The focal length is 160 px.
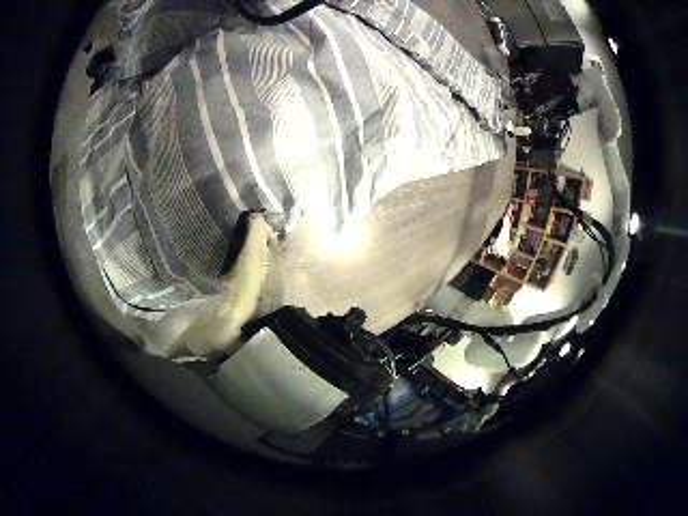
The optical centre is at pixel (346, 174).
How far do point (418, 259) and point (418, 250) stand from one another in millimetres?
18

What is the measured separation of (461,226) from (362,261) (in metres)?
0.230

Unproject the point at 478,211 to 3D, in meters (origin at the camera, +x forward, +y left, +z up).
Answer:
(0.303, -0.303, -0.087)

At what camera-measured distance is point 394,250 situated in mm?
180

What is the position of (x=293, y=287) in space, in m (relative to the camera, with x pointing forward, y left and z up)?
(0.127, 0.049, -0.105)

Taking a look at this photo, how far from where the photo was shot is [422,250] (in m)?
0.210

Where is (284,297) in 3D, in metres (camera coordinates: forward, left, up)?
(0.125, 0.059, -0.118)

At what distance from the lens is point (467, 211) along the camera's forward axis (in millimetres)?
267

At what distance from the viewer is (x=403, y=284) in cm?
20.5

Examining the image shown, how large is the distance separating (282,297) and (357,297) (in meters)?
0.092

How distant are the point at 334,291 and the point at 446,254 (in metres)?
0.227

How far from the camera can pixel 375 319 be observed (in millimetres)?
193

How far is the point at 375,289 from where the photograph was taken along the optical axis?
0.178 metres

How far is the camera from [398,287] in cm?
20.1

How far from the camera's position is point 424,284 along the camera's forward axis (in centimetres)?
23.9

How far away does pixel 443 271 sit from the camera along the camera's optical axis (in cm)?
26.9
